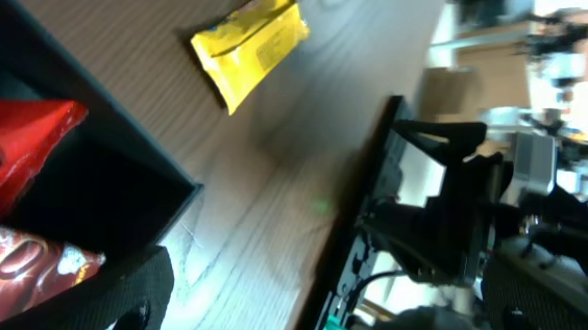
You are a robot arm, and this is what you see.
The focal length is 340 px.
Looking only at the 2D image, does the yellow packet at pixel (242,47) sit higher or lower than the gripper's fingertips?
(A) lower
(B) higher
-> B
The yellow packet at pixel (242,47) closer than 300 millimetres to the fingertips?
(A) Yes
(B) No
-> A
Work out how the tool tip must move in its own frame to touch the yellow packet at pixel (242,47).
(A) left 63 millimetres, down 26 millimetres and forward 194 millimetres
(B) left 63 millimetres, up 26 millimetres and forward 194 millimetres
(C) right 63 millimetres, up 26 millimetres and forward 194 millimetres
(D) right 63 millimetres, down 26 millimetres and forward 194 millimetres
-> B
